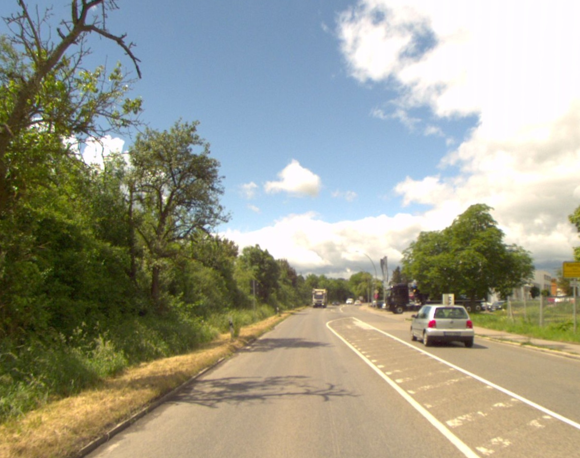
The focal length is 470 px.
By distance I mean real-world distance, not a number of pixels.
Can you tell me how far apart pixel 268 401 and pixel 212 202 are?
1401 centimetres

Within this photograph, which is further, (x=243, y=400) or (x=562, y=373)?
(x=562, y=373)

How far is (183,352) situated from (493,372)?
396 inches

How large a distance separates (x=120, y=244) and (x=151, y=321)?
10.7 ft

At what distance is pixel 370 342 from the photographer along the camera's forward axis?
17.3m

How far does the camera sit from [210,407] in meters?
7.43

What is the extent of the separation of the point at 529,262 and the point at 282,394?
41.4 metres

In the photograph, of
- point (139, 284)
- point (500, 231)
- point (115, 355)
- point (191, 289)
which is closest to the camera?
point (115, 355)

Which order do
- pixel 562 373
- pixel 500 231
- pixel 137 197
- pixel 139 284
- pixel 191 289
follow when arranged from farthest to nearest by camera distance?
pixel 500 231
pixel 191 289
pixel 137 197
pixel 139 284
pixel 562 373

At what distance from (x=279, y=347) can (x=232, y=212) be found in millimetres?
6534

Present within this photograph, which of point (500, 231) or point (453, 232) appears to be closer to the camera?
point (500, 231)

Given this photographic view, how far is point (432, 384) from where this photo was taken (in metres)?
8.59

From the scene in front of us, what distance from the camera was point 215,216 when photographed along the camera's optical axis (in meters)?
19.4

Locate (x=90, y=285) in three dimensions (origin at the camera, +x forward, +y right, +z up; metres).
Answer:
(13.24, -5.58, -1.63)

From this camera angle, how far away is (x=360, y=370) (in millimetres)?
10548

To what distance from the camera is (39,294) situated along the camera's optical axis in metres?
11.4

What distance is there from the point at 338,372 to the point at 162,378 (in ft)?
13.0

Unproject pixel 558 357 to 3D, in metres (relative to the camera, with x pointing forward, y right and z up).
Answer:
(12.95, 7.95, -3.77)

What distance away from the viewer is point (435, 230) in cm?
4966

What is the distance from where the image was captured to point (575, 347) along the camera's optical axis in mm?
15146

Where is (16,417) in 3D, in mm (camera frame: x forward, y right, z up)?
(6641, -4014, -2779)

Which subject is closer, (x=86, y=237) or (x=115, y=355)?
(x=115, y=355)

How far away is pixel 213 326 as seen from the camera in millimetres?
23539
